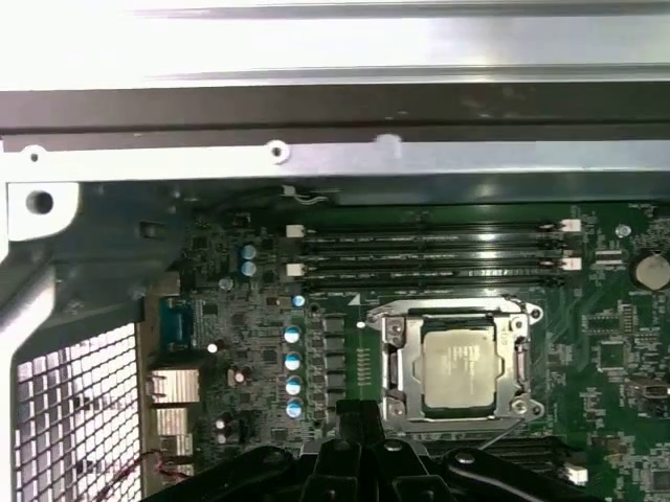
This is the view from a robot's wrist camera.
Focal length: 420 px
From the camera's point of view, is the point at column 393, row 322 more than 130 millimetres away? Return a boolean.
True
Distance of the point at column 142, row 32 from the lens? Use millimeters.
253
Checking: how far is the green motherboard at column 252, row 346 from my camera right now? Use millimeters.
235
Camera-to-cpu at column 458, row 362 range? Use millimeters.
228
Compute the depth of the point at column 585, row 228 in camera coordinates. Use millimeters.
236
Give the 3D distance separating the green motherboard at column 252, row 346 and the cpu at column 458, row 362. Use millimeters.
114
